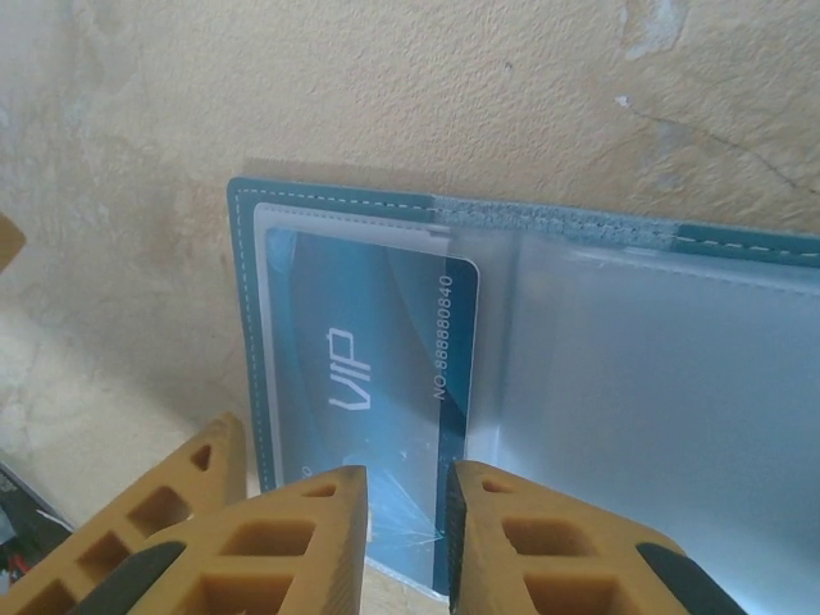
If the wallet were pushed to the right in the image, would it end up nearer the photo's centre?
No

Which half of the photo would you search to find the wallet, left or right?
Right

